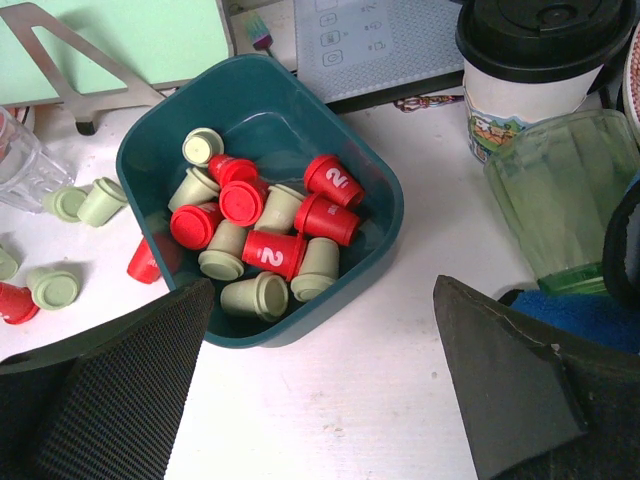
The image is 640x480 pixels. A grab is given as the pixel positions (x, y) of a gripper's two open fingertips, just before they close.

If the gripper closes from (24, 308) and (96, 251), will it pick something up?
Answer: No

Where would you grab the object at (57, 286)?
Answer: [[42, 319], [76, 264]]

